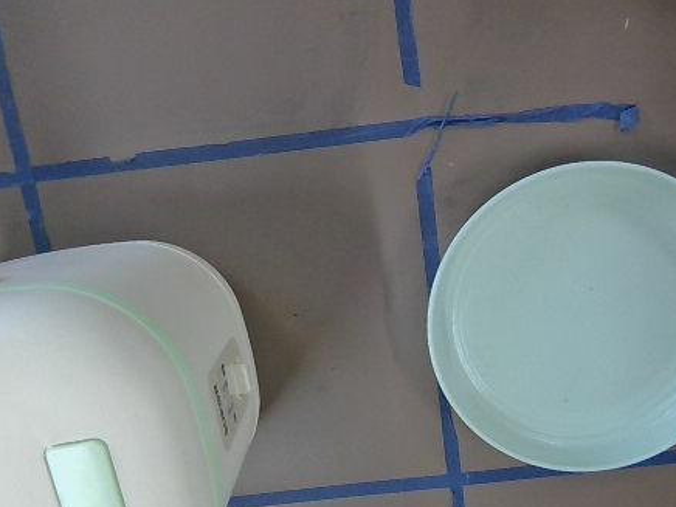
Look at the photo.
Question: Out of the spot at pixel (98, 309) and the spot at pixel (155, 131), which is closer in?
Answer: The spot at pixel (98, 309).

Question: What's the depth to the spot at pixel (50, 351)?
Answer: 11.6 inches.

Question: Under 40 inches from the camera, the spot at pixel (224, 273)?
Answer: Yep.

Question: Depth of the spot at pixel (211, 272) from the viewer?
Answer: 17.0 inches.

